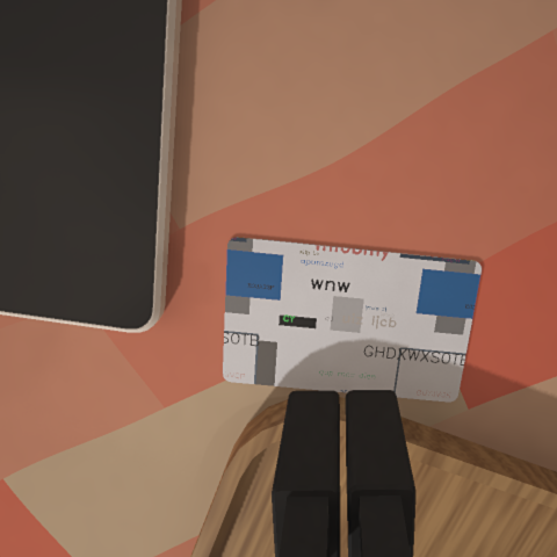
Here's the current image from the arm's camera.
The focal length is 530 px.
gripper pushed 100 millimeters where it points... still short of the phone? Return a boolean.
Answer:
false
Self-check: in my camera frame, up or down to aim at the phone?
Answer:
up
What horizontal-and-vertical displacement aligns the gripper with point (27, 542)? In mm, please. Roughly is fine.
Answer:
left 128 millimeters, down 111 millimeters
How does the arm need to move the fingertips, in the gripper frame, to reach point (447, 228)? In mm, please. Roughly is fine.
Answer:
right 35 millimeters, up 19 millimeters, forward 84 millimeters
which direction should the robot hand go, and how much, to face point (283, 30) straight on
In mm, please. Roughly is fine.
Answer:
left 17 millimeters, up 79 millimeters
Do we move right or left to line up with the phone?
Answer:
left
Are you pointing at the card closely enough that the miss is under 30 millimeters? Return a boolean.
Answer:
true
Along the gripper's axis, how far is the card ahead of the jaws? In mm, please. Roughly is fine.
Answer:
roughly 83 millimeters
